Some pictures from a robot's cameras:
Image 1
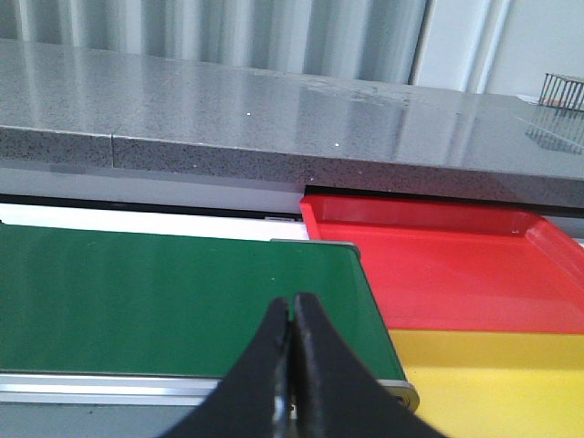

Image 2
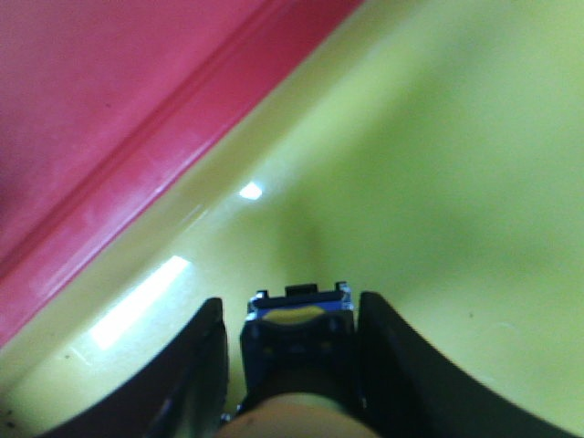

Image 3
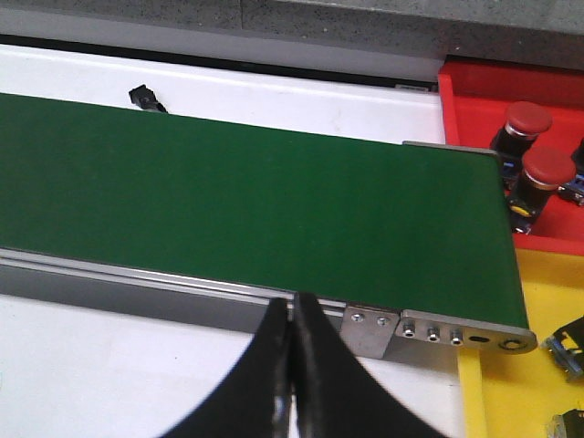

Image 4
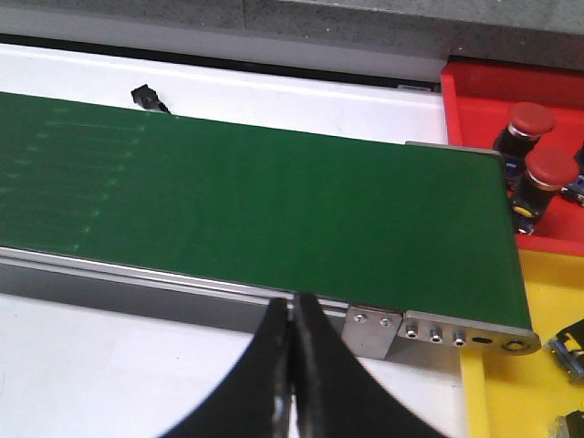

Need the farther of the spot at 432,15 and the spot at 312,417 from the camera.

the spot at 432,15

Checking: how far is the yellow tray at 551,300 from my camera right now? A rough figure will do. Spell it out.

three hundred fifty-four millimetres

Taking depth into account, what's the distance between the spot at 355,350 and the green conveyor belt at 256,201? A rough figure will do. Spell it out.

one hundred twenty-six millimetres

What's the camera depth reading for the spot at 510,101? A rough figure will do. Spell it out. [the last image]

five hundred six millimetres

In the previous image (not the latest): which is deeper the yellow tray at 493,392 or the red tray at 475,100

the red tray

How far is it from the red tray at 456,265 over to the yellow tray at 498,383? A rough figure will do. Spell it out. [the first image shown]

one hundred seventy-seven millimetres

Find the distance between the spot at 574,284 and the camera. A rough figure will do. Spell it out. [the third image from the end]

one hundred sixty-one millimetres

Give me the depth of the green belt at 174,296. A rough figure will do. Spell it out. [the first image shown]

three hundred three millimetres

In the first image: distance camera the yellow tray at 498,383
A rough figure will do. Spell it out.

three hundred fifty-seven millimetres

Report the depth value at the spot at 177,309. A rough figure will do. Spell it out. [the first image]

two hundred ninety-two millimetres

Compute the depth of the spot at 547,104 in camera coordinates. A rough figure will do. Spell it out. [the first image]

one thousand thirty-nine millimetres

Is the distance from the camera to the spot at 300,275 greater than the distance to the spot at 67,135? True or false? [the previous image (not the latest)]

false

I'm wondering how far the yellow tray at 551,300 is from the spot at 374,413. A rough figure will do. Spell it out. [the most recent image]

three hundred fifty millimetres

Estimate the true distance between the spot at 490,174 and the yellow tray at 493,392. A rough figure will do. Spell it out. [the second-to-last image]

one hundred fifty-seven millimetres

